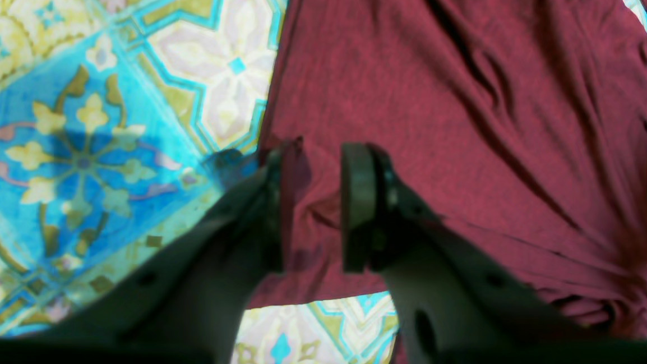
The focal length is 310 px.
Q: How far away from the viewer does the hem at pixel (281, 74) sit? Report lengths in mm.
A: ~175 millimetres.
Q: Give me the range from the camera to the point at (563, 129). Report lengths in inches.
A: ~10.6 inches.
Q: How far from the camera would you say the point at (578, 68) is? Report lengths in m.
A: ~0.262 metres.
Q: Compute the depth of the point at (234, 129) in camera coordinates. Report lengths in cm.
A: ~17.1 centimetres.
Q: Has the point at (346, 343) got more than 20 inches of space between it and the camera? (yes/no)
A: No.
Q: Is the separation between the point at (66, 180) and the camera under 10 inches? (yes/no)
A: Yes.
